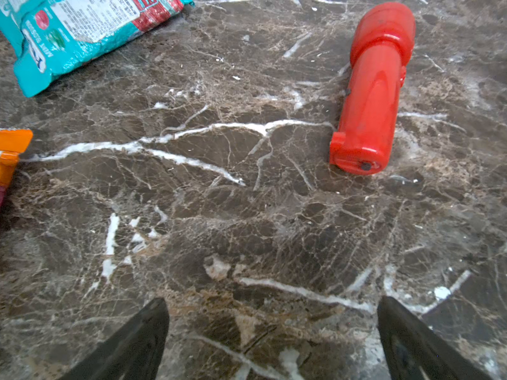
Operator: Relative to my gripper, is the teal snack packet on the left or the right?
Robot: left
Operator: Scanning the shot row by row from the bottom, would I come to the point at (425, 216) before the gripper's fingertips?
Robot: no
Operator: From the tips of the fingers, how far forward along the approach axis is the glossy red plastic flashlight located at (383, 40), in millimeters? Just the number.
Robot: 121
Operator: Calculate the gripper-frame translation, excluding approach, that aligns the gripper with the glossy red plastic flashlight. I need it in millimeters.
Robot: 81 to the right, 109 up
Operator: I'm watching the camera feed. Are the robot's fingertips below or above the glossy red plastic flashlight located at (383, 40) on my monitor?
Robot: below
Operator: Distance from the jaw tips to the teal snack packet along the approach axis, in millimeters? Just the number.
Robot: 153
